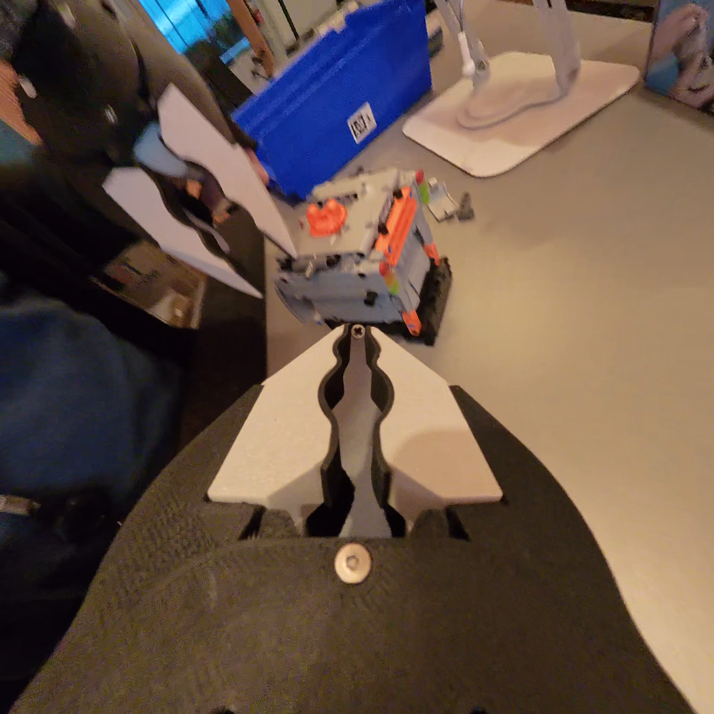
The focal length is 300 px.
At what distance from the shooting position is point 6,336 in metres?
0.185

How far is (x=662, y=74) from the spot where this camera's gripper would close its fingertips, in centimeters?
35.1

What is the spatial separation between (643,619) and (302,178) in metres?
0.524

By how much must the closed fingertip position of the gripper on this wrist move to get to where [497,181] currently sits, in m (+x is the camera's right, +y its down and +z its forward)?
(0.139, -0.160, 0.146)

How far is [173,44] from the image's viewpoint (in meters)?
4.175

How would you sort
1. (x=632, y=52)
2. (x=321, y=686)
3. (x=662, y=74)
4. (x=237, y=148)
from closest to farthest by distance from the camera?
(x=321, y=686) → (x=237, y=148) → (x=662, y=74) → (x=632, y=52)

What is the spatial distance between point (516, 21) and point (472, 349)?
55.8 centimetres

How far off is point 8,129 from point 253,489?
301.6 centimetres

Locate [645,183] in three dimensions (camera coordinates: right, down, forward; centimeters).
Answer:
(21.7, -13.0, 22.6)

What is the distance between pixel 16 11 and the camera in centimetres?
13.6

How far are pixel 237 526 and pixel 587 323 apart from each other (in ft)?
0.751

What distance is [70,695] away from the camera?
0.037 metres

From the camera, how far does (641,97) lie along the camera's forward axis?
268 mm

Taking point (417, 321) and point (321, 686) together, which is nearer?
point (321, 686)

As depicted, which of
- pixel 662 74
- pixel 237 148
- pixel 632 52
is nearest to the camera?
pixel 237 148

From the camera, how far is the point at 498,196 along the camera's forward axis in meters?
0.288

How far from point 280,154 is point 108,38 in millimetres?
277

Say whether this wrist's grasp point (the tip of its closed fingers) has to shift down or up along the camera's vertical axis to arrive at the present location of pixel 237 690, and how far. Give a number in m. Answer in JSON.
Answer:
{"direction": "down", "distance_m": 0.057}

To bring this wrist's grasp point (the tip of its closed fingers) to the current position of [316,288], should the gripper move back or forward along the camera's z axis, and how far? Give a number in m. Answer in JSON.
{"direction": "forward", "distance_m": 0.058}

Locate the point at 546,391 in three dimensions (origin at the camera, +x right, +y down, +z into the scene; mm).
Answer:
(119, 21, 188)

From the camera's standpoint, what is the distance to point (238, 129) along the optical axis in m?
0.184

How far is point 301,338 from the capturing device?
31.6 centimetres

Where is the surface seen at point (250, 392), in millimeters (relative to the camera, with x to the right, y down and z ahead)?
(-33, 11, 91)

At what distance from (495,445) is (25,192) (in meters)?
0.421

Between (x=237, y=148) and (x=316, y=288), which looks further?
(x=316, y=288)

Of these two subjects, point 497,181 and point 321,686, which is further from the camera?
point 497,181

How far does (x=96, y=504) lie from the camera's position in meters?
0.203
